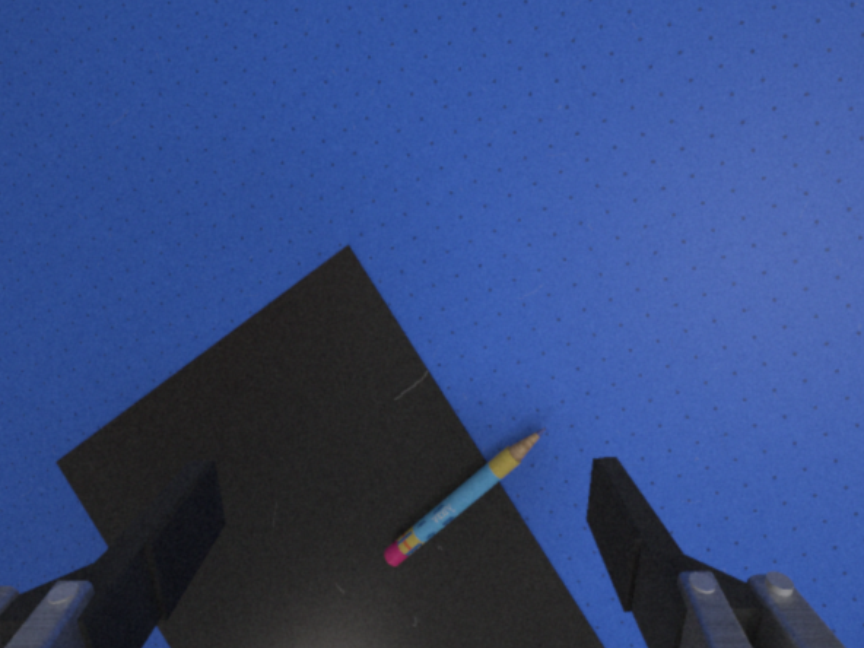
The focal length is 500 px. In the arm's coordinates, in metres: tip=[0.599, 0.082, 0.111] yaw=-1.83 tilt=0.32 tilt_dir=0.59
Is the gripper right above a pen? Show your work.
Pen: at (460, 499)
Where the gripper would land: (464, 410)
Offset right in the image ~ 0.001 m
Offset up in the image ~ -0.038 m
Image right, in the arm's axes = (cos(yaw), sin(yaw)) = (cos(-1.83), sin(-1.83)) = (-0.256, -0.967)
Image up, in the arm's axes = (-sin(yaw), cos(yaw)) = (0.967, -0.256)
Move = offset right * image right + offset up * image up = 0.001 * (-0.256, -0.967) + (-0.038) * (0.967, -0.256) = (-0.037, 0.009) m
New position = tip + move = (0.599, 0.082) + (-0.037, 0.009) = (0.562, 0.091) m
Length of the move = sqrt((-0.037)**2 + 0.009**2) = 0.038 m
Lined up (within 0.02 m)? 0.038 >= 0.02, so no
